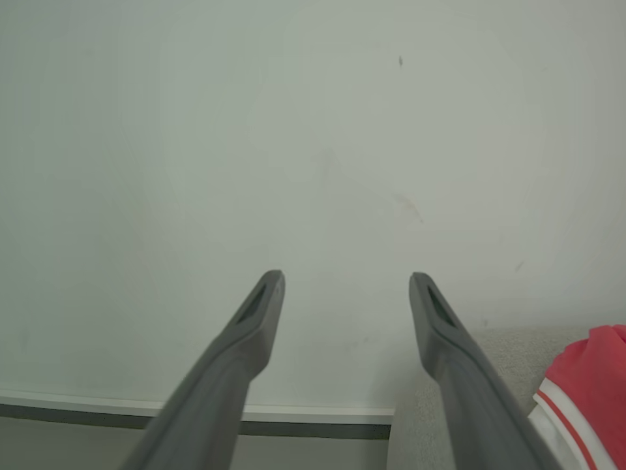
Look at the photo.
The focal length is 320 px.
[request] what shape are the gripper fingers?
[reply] they're long and angled, narrowing toward rounded tips.
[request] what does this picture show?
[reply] a gripper's two grey fingers are open in front of a plain pale wall, with a grey fabric-covered object and some red and white cloth in the lower right.
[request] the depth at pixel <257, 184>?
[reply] About 41.6 cm
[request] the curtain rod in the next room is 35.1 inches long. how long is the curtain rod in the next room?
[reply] it's 35.1 inches long.
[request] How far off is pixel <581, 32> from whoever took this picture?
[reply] About 31.1 cm
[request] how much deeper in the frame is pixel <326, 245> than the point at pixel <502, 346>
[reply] About 16.1 cm
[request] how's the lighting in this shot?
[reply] soft and a bit dim
